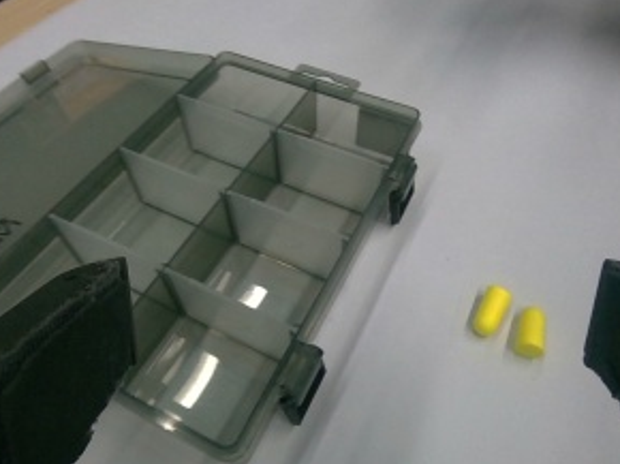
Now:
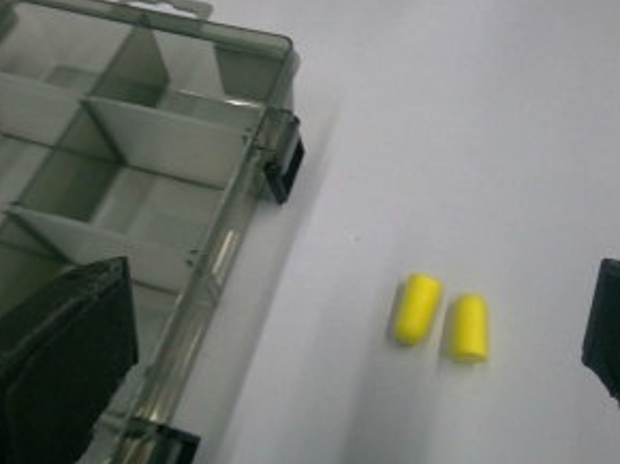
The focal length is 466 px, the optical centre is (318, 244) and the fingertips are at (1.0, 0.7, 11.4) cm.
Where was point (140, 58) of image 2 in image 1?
[303, 112]
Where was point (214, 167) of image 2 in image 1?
[350, 191]
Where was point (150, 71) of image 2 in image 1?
[306, 122]
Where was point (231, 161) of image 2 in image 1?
[367, 186]
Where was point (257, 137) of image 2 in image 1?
[390, 171]
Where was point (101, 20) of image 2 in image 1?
[282, 83]
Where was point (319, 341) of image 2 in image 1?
[414, 324]
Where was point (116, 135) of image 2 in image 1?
[284, 159]
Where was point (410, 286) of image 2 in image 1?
[487, 293]
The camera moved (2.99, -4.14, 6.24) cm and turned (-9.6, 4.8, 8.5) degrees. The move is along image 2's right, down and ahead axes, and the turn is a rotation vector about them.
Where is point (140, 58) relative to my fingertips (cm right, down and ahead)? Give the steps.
In image 1: (303, 112)
Lens distortion: small
Without the rotation = (303, 112) rotated by (9.6, -4.8, -8.5) degrees = (235, 28)
Disparity in x = 235 - 140 = 95 px
Pixels from centre = 235 - 318 = -83 px
Depth = (focal length * move right - pixels from centre * move ahead) / disparity = (466 * 2.99 - (-83) * 6.24) / 95 = (1393.34 - (-517.92)) / 95 = 1911.26 / 95 = 20.1 cm
Right of the camera = (x - centre x) * depth / focal length = (140 - 318) * 20.1 / 466 = -7.7 cm
Down from the camera = (y - centre y) * depth / focal length = (58 - 244) * 20.1 / 466 = -8.0 cm
Offset = (right, down, depth) - fingertips = (-7.7, -8.0, 20.1) - (1.0, 0.7, 11.4) = (-8.7, -8.7, 8.7) cm
Is that point where the fingertips would close? no
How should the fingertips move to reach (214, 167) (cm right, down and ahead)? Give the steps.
In image 1: (350, 191)
Lens distortion: small
Without the rotation = (350, 191) rotated by (9.6, -4.8, -8.5) degrees = (297, 109)
Disparity in x = 297 - 214 = 83 px
Pixels from centre = 297 - 318 = -21 px
Depth = (focal length * move right - pixels from centre * move ahead) / disparity = (466 * 2.99 - (-21) * 6.24) / 83 = (1393.34 - (-131.04)) / 83 = 1524.38 / 83 = 18.4 cm
Right of the camera = (x - centre x) * depth / focal length = (214 - 318) * 18.4 / 466 = -4.1 cm
Down from the camera = (y - centre y) * depth / focal length = (167 - 244) * 18.4 / 466 = -3.0 cm
Offset = (right, down, depth) - fingertips = (-4.1, -3.0, 18.4) - (1.0, 0.7, 11.4) = (-5.1, -3.7, 7.0) cm
Is that point where the fingertips would close? no
